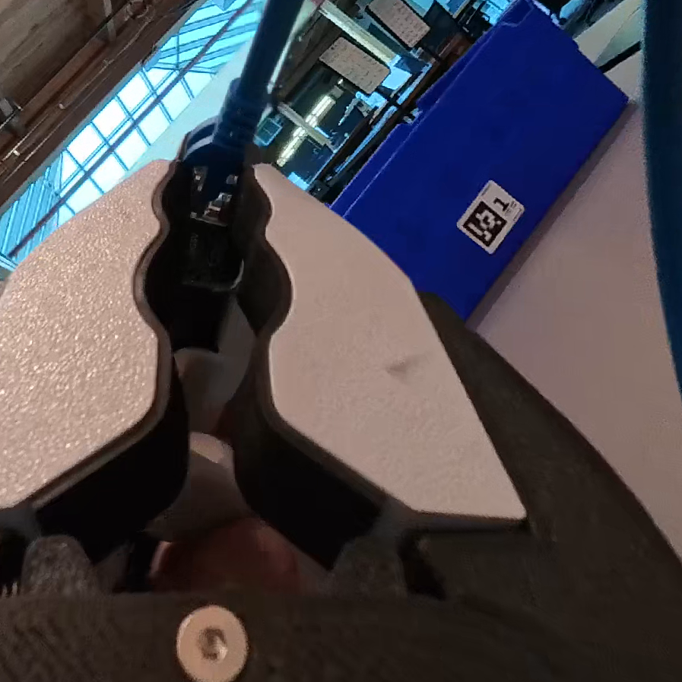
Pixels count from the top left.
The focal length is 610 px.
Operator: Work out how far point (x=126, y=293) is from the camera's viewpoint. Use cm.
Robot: It's roughly 8.8 centimeters from the lens.
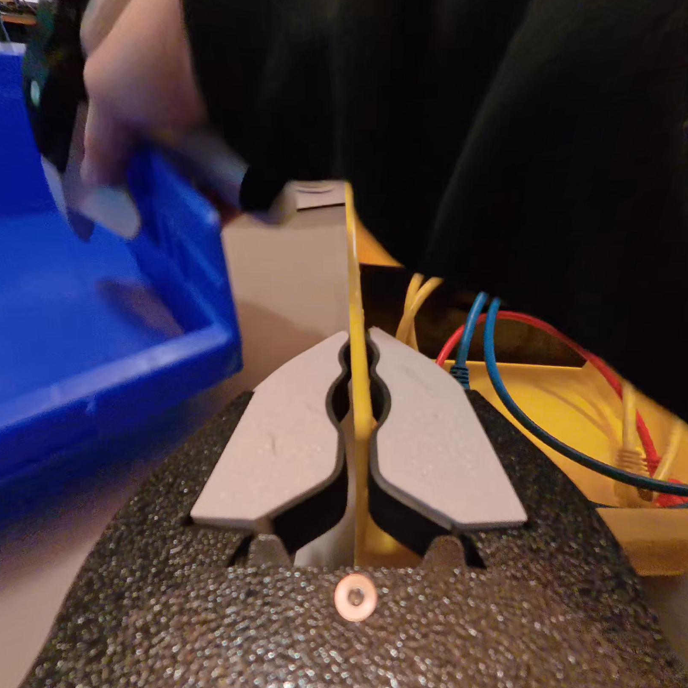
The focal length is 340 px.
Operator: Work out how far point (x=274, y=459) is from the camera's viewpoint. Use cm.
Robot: It's roughly 7.4 centimeters from the lens.
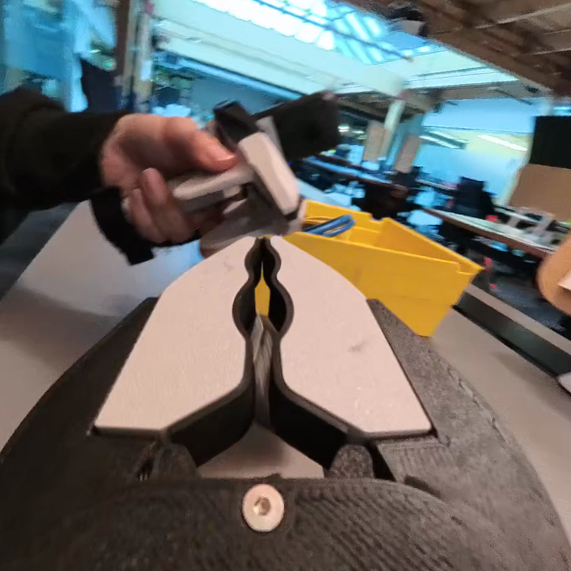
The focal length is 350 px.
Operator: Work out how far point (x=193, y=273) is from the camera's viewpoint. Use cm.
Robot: It's roughly 10.3 centimeters from the lens.
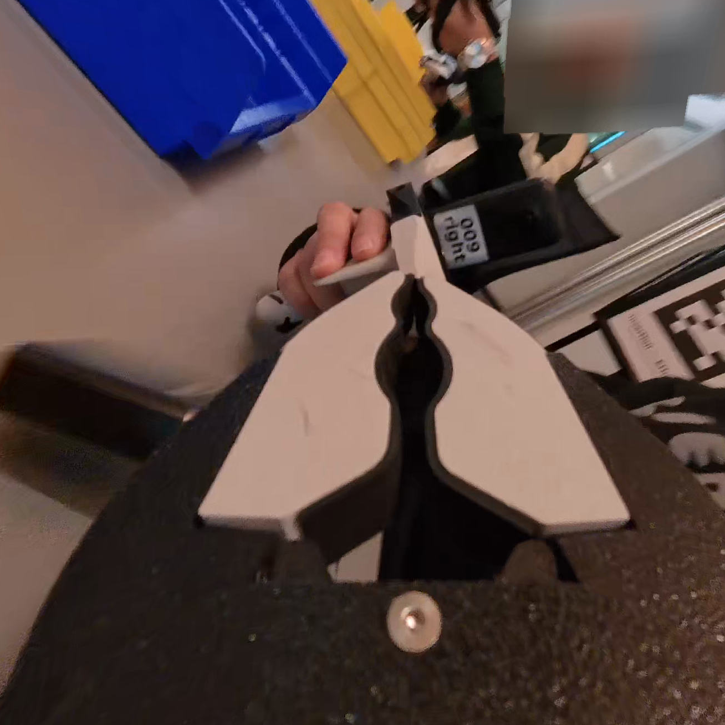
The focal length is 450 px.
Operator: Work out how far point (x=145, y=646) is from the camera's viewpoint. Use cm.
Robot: It's roughly 5.4 centimeters from the lens.
